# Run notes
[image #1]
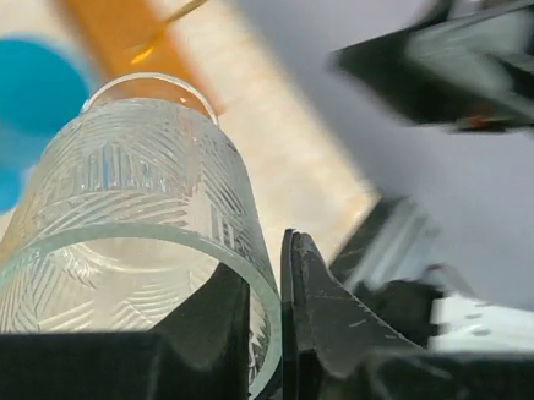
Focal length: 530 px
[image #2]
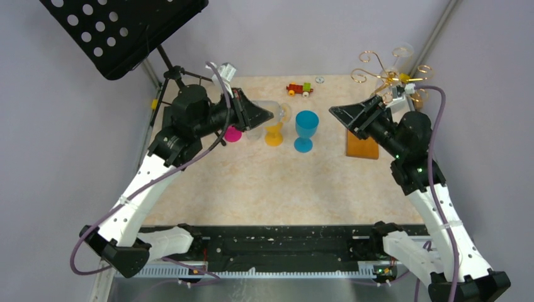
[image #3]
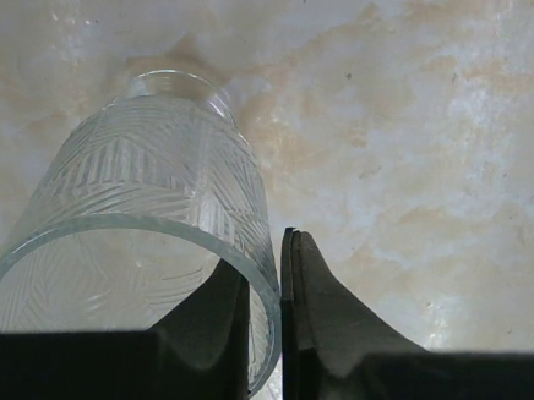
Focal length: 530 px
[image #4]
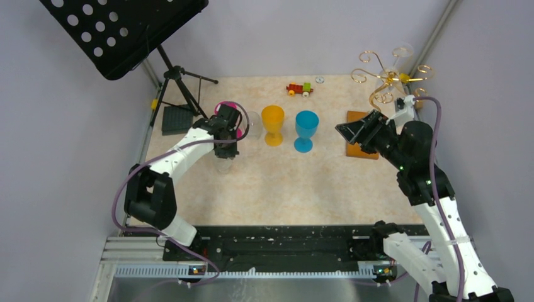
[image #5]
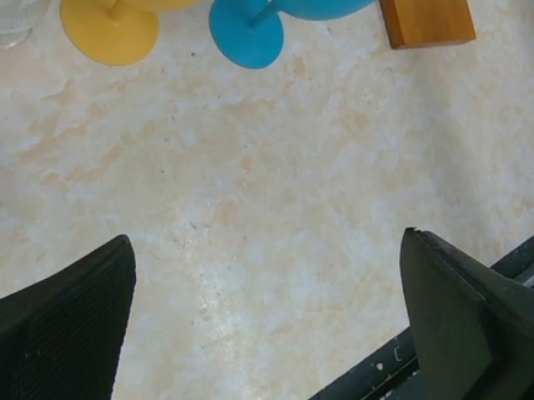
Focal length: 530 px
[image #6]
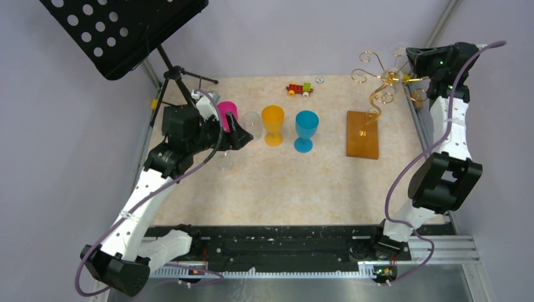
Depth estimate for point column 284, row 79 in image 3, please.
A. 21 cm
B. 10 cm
A

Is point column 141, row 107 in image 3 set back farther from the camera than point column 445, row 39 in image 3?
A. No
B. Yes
A

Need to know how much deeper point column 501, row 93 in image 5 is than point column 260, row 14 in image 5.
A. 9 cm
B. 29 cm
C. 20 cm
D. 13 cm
C

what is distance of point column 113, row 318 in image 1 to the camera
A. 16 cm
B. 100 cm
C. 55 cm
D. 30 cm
A

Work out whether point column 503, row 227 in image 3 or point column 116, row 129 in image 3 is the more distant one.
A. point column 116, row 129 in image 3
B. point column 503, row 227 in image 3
B

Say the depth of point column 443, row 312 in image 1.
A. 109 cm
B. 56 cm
B

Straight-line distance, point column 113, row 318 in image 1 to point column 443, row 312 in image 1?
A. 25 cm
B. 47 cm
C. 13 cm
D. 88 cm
B

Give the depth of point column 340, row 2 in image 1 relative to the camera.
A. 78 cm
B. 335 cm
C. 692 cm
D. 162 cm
A

